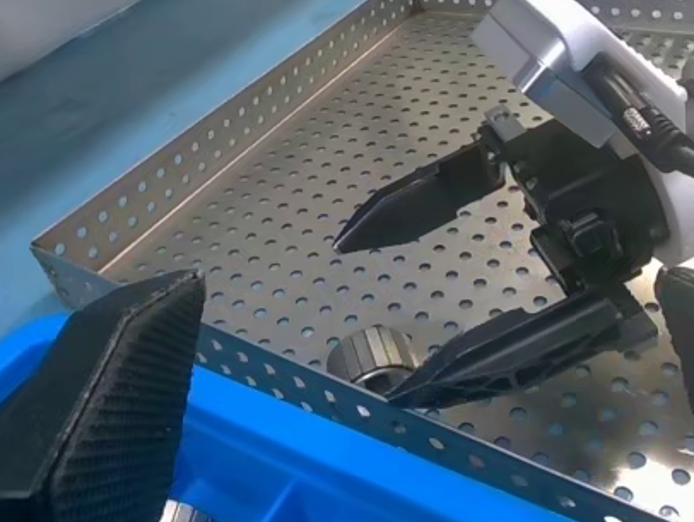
larger camera distance point (352,326) or point (103,130): point (103,130)
more distant: point (344,514) or point (438,288): point (438,288)
depth to point (530,9) (metres): 0.186
